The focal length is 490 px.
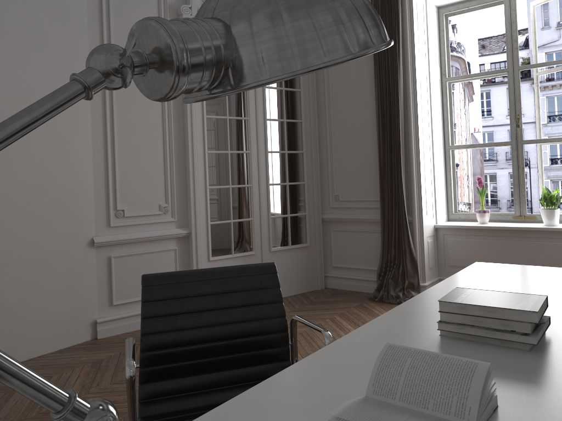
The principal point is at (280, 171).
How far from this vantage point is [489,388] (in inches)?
37.1

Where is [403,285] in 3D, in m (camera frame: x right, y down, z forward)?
(1.17, 1.10, 4.65)

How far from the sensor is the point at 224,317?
164 centimetres

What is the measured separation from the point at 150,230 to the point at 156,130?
0.88 metres

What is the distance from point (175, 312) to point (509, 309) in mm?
1011

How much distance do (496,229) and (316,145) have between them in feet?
6.55

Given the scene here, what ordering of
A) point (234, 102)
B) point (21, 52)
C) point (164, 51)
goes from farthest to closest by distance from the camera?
point (234, 102)
point (21, 52)
point (164, 51)

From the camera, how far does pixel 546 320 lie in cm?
137

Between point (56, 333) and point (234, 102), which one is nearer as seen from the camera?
point (56, 333)

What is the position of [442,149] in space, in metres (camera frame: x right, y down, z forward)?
(1.74, -0.23, 5.22)

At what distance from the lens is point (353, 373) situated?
117cm

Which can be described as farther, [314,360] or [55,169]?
[55,169]

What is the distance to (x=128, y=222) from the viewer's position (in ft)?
13.5

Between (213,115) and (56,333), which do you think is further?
(213,115)

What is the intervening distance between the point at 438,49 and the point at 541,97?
9.74ft

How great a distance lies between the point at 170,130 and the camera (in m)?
4.37

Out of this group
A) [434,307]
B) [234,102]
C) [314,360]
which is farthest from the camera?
[234,102]

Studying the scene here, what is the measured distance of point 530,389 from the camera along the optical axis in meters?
1.04

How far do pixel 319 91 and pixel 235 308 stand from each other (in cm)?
405

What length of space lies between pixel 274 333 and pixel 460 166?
683cm

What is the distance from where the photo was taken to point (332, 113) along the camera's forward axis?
17.5 ft

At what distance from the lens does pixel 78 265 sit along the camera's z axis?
12.6 ft

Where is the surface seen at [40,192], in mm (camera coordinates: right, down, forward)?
(-1789, 160, 3613)
